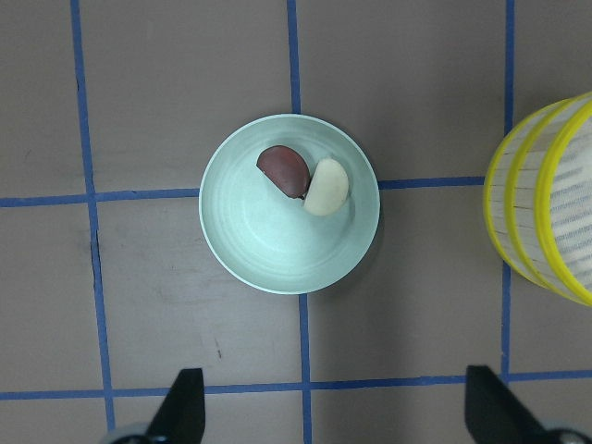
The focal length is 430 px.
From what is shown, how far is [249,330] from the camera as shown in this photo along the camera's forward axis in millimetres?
513

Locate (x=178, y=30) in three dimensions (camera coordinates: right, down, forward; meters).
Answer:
(-0.136, -0.213, 0.478)

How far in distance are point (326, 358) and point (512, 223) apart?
0.259m

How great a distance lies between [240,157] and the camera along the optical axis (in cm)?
48.6

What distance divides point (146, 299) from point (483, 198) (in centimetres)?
41.3

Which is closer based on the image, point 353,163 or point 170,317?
point 353,163

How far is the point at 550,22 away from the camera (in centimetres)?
47.7

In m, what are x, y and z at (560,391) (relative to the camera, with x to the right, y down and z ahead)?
(0.317, 0.208, 0.520)

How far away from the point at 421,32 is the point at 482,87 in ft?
0.304

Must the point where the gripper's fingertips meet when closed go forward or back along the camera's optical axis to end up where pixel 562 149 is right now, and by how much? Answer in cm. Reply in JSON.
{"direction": "forward", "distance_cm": 20.8}

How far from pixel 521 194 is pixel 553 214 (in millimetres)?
36

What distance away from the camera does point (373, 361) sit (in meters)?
0.516

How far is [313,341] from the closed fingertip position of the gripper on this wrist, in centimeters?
36.4

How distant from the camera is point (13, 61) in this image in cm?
48.1

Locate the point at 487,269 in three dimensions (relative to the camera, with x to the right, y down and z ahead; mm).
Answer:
(222, 57, 505)

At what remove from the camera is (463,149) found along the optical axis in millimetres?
491

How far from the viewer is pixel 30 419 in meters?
0.524

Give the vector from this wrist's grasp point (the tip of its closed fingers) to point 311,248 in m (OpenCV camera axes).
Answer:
(0.001, -0.027, 0.340)

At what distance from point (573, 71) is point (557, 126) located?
155 mm

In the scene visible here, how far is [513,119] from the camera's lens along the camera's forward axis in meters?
0.487

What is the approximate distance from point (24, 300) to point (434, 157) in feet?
1.678

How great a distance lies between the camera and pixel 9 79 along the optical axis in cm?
48.3

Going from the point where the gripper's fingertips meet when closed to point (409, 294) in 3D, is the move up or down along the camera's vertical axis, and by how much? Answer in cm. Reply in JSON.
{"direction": "down", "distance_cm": 2.9}
